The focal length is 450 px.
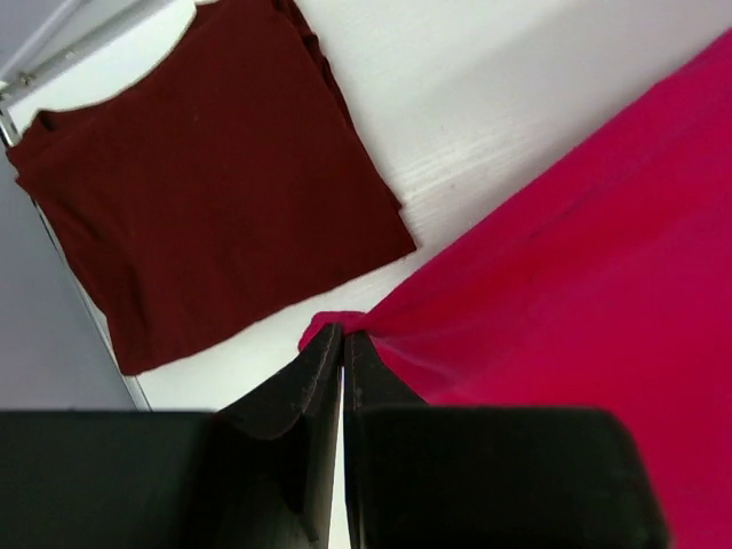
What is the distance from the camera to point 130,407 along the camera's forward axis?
1.362 feet

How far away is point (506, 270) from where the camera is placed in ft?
0.887

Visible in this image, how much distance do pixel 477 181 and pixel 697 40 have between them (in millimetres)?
152

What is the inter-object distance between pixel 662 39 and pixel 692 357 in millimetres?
197

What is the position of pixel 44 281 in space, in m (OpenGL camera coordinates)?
(-0.296, 0.000, -0.412)

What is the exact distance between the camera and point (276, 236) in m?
0.312

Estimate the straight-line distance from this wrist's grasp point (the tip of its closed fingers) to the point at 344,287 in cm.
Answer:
19.5

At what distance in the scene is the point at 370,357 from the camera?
0.357ft

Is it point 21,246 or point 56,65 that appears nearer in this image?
point 56,65

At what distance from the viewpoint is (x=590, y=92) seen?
0.287 meters

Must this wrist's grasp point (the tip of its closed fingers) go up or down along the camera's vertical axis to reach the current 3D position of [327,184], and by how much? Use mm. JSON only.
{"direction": "up", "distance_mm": 82}

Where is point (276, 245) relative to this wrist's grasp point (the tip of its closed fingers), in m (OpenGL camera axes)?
(-0.054, 0.042, -0.163)

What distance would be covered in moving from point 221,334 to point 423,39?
0.851ft

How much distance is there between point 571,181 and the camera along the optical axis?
0.262m

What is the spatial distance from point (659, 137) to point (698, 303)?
0.326ft

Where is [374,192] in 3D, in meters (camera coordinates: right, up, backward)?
(0.009, 0.060, -0.300)

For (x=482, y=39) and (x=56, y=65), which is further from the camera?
(x=56, y=65)

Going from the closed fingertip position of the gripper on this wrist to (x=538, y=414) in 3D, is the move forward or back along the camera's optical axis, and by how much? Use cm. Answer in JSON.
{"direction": "back", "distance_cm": 11.5}

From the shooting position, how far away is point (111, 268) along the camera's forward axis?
0.352 m

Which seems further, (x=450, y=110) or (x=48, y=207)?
(x=48, y=207)

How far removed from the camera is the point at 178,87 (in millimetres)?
317

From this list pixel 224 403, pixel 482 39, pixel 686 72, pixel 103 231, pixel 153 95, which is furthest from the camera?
pixel 224 403

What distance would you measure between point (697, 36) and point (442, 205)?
18.3cm

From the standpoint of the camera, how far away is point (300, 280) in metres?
0.320

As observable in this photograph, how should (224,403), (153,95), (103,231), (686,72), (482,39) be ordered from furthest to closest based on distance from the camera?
(224,403)
(103,231)
(153,95)
(482,39)
(686,72)

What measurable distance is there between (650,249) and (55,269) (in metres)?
0.488

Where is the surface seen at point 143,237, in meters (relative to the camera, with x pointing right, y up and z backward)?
(-0.169, 0.034, -0.344)
